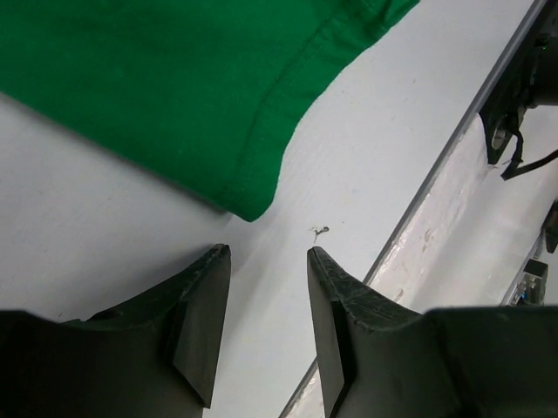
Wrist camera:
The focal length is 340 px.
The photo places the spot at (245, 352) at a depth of one hundred eighty millimetres.
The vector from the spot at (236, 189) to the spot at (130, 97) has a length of fifty-one millimetres.
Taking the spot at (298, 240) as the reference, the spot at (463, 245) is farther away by one hundred ninety-seven millimetres.
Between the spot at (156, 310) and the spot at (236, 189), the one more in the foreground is the spot at (156, 310).
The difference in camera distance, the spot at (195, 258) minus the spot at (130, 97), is thirty-nine millimetres.
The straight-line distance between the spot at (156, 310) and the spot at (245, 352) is one hundred fourteen millimetres.
